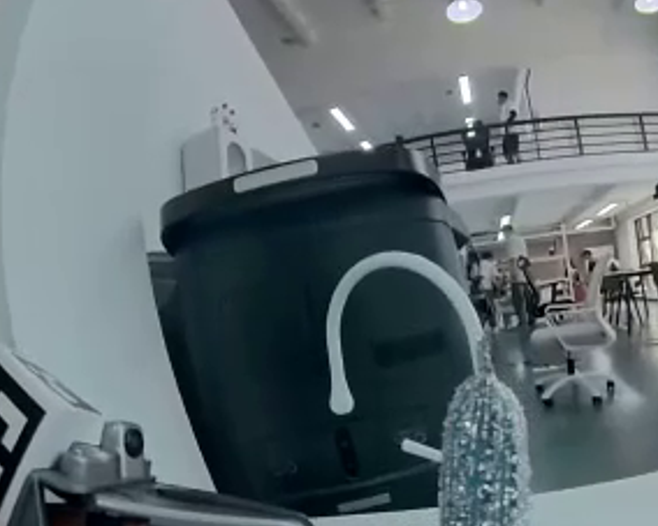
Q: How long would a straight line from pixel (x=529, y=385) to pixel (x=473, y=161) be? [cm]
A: 438.4cm
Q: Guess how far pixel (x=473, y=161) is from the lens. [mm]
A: 5493mm
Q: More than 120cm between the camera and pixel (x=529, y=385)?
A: yes
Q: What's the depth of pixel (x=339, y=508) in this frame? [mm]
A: 555mm
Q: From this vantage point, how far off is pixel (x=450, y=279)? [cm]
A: 30.8cm
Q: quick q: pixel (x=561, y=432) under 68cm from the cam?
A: no
